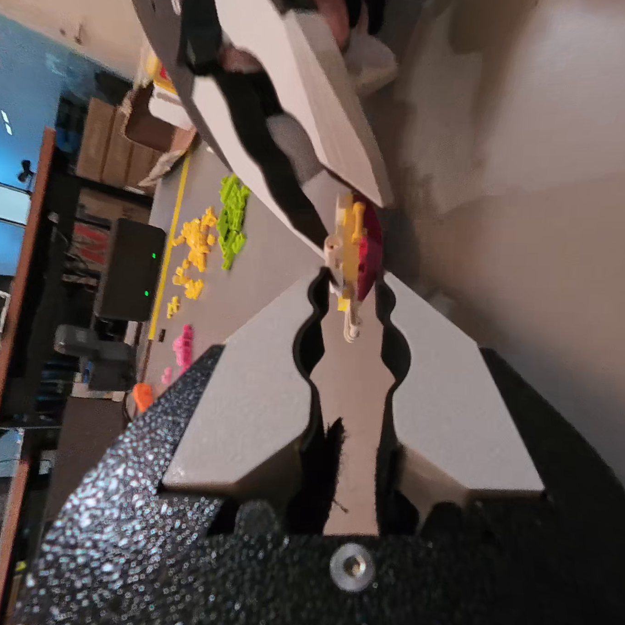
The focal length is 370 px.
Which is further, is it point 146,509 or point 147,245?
point 147,245

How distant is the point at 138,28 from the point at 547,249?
459.1 cm

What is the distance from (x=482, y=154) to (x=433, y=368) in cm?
9.1

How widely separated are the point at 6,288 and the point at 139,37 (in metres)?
2.756

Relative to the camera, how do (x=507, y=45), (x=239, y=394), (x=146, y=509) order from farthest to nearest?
(x=507, y=45)
(x=239, y=394)
(x=146, y=509)

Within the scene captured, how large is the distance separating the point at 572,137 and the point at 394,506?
0.458 ft

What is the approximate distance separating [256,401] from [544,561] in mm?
57

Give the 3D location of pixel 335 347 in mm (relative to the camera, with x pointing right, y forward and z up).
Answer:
(12, 184, -17)

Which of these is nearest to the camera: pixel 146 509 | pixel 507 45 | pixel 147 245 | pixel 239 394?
pixel 146 509

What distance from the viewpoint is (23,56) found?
319.2cm

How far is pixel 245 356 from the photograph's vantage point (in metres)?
0.094

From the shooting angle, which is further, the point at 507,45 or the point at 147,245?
the point at 147,245

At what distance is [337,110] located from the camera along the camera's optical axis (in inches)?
4.73

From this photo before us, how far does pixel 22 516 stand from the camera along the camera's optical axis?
1526 millimetres

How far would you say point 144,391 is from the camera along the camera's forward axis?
17.20 inches

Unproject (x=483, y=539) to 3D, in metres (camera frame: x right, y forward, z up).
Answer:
(0.028, 0.058, -0.037)

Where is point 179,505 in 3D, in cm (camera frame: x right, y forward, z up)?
(-2.1, 6.3, -3.2)

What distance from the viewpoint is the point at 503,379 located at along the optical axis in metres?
0.081

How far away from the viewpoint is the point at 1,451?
190.4cm

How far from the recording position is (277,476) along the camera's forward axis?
0.069 metres

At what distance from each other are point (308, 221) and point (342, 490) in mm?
120

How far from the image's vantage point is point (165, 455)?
0.234 feet
